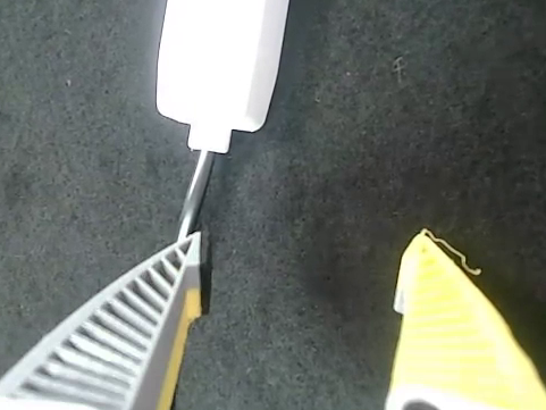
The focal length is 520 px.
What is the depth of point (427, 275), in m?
0.113
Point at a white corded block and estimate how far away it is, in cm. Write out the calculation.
Location: (223, 32)
Opposite edges: (161, 32), (281, 51)
Size in pixels = sqrt((281 - 161)^2 + (51 - 32)^2) = 121 px
Real size: about 3.4 cm
Distance from the camera = focal length * real size / size in pixels = 520 * 3.4 / 121 = 14.6 cm
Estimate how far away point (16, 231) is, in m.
0.184
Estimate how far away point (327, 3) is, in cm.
14.6
